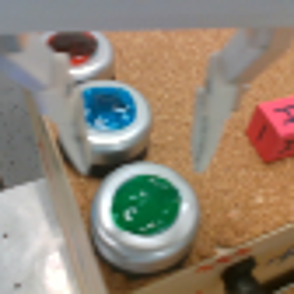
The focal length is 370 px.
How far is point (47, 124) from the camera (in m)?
0.302
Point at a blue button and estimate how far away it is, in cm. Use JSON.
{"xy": [106, 110], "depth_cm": 26.0}
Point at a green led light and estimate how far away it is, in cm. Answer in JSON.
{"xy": [145, 204], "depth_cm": 21.7}
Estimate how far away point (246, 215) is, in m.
0.264
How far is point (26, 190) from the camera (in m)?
0.744
